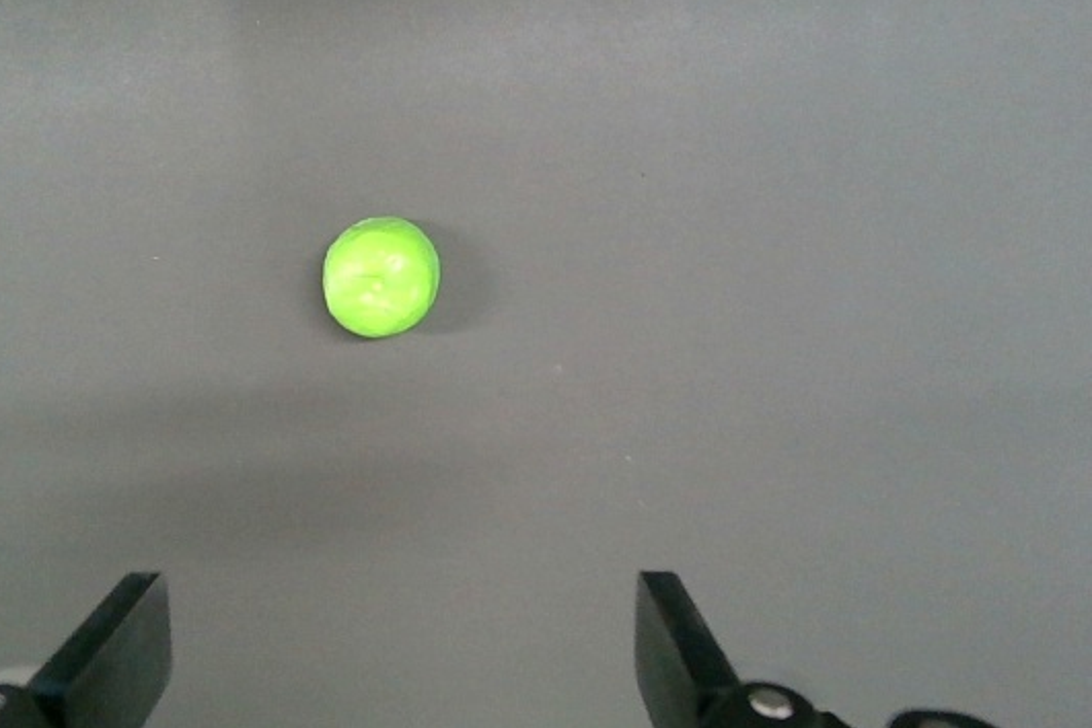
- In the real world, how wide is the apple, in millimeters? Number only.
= 76
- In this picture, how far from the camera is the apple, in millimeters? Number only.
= 487
